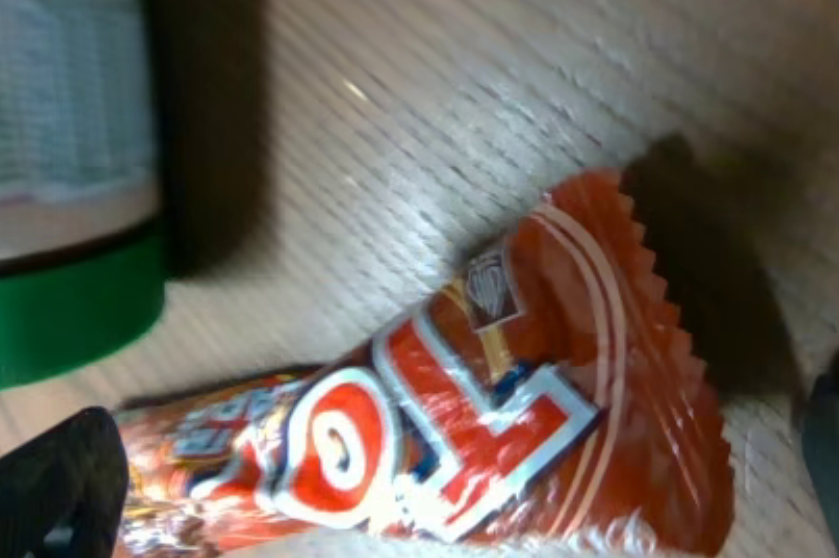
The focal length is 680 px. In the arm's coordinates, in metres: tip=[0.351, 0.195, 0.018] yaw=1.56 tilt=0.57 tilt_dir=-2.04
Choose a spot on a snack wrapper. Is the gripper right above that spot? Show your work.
Snack wrapper: pixel (515, 423)
Spot straight below the gripper: (447, 450)
Gap right in the image ≈ 0.010 m
Gap up in the image ≈ 0.006 m
Image right, in the arm's axes = (cos(yaw), sin(yaw)) = (cos(1.56), sin(1.56)) = (0.011, 1.000)
Image up, in the arm's axes = (-sin(yaw), cos(yaw)) = (-1.000, 0.011)
Move = gap right × image right + gap up × image up = 0.010 × (0.011, 1.000) + 0.006 × (-1.000, 0.011) = (-0.006, 0.010) m
Goal = tip + move = (0.351, 0.195) + (-0.006, 0.010) = (0.345, 0.205) m
Distance to move = √((-0.006)² + 0.010²) = 0.012 m
Lined up (within 0.02 m)? 0.012 < 0.02, so yes
